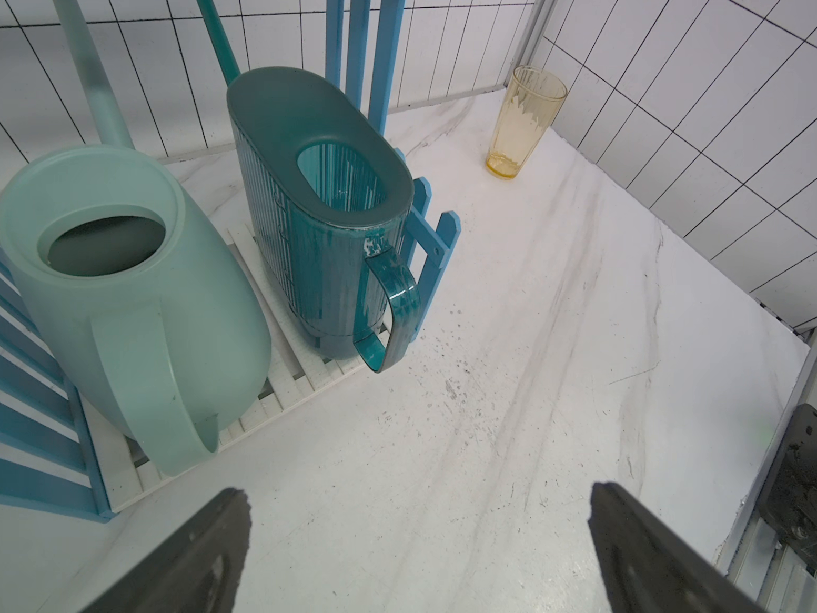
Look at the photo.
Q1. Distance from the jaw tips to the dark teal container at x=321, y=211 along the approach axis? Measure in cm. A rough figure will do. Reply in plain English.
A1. In the gripper's forward direction, the gap from the tips to the dark teal container at x=321, y=211 measures 14 cm.

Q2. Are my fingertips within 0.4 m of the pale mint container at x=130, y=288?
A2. Yep.

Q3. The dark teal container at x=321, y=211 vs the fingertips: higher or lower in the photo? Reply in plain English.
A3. In the photo, the dark teal container at x=321, y=211 appears higher than the fingertips.

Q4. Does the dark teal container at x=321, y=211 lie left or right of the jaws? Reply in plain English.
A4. In the photo, the dark teal container at x=321, y=211 is found to the left of the gripper.

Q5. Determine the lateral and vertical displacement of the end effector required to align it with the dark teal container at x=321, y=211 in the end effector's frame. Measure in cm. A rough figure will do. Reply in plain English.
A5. The sideways and vertical offset from the gripper's axis to the dark teal container at x=321, y=211 is 5 cm to the left and 4 cm up.

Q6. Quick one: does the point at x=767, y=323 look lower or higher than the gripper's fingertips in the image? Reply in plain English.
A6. In the image, the point at x=767, y=323 appears higher than the gripper's fingertips.

